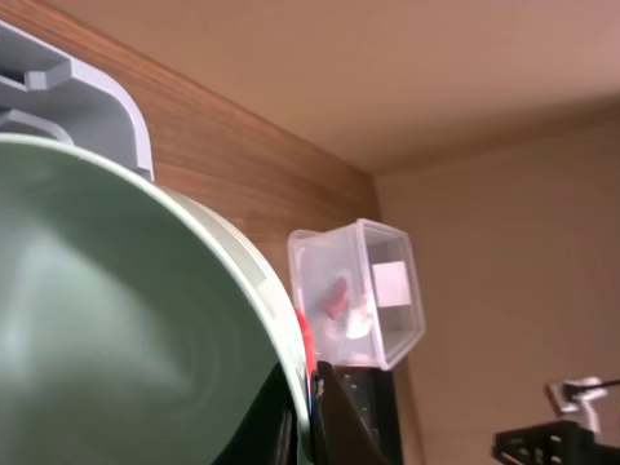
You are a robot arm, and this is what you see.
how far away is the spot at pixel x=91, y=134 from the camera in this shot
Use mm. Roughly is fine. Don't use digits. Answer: two hundred millimetres
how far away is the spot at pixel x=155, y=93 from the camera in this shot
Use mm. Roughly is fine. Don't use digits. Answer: three hundred sixty-four millimetres
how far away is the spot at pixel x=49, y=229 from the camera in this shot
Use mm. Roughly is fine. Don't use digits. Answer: one hundred sixteen millimetres
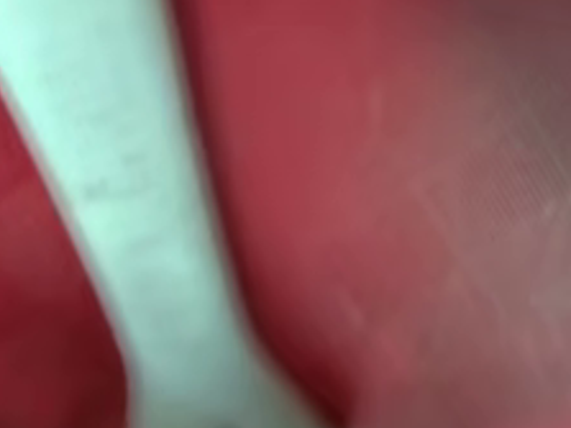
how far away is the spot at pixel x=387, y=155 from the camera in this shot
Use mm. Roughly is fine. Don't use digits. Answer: eighty-five millimetres
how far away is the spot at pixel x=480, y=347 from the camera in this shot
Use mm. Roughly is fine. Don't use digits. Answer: one hundred one millimetres
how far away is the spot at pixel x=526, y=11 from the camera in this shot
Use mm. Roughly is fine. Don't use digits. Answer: eighty-one millimetres
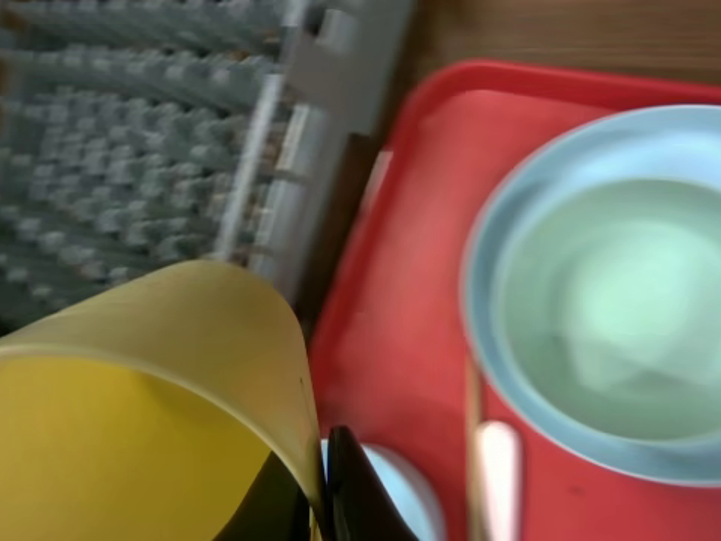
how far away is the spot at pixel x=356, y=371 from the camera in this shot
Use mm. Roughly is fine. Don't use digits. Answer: three hundred fifty-one millimetres
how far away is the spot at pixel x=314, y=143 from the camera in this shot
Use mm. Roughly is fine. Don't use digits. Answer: three hundred twenty millimetres
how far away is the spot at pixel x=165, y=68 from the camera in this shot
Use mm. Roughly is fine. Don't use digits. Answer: four hundred thirty-four millimetres
